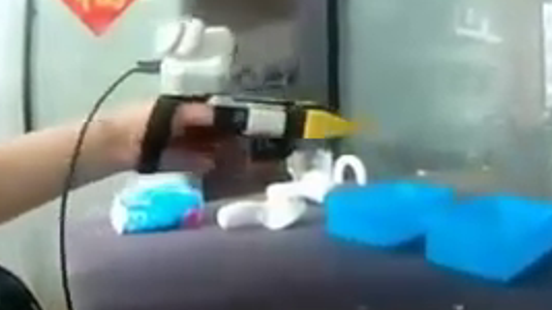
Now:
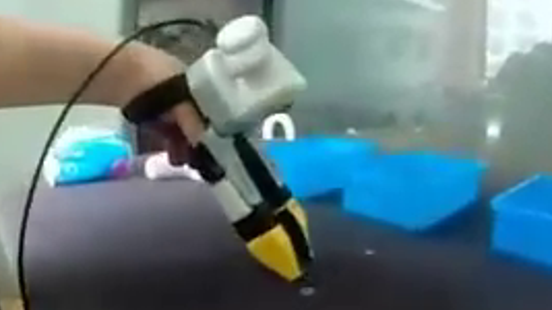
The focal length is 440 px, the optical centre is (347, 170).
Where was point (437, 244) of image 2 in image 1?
[518, 290]
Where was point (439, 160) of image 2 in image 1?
[514, 200]
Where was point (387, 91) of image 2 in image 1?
[455, 130]
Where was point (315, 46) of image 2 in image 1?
[379, 86]
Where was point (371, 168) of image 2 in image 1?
[447, 212]
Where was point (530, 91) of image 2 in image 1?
out of view
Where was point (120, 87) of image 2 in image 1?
moved
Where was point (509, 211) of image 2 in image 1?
out of view
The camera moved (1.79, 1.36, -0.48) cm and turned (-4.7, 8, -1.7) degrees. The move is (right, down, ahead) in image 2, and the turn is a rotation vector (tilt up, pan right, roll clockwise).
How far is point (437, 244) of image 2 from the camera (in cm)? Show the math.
Match in image 1: (518, 290)
Lens distortion: too large to triangulate
Estimated depth: about 42.6 cm
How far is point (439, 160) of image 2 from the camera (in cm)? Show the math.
Match in image 1: (514, 200)
Lens distortion: too large to triangulate
Estimated depth: about 59.6 cm
